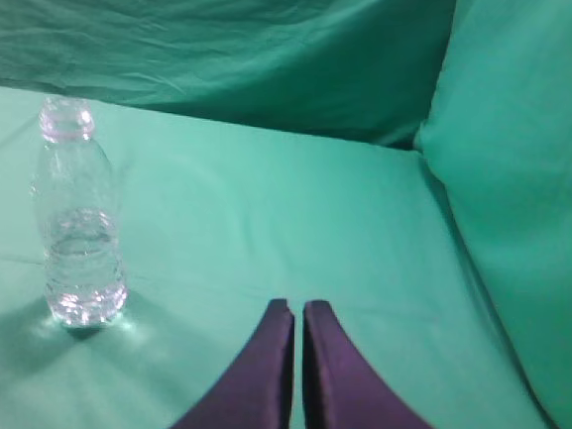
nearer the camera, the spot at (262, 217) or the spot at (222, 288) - The spot at (222, 288)
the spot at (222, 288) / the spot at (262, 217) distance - 0.116 m
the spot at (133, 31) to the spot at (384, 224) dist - 0.443 m
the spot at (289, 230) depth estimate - 0.517 m
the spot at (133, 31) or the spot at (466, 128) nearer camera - The spot at (466, 128)
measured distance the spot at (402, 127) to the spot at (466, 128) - 0.220 m
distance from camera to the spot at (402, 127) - 0.730 m
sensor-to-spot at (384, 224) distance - 0.541 m
